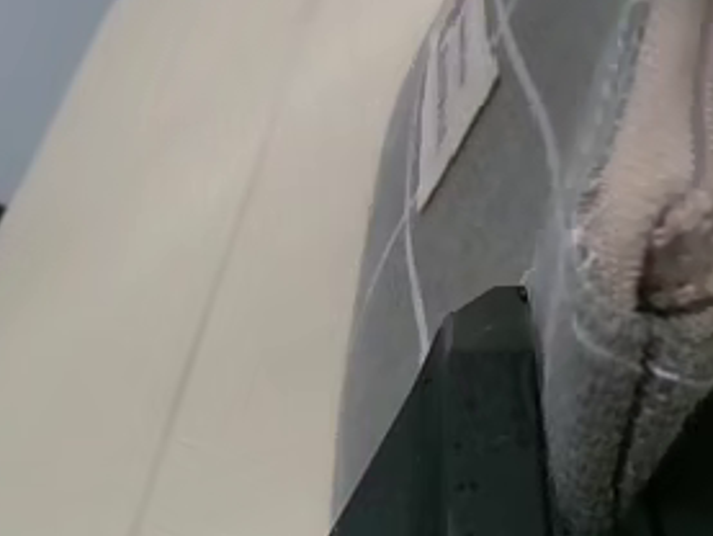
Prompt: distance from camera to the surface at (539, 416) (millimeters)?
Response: Somewhere near 68 mm.

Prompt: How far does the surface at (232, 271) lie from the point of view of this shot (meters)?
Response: Approximately 0.342 m.

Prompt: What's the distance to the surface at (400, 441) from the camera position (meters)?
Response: I'd say 0.071 m.

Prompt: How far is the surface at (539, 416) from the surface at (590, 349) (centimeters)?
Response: Estimated: 0.8 cm.

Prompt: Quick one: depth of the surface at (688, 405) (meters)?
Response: It's about 0.063 m away.

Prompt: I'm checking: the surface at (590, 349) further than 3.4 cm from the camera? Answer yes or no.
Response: yes

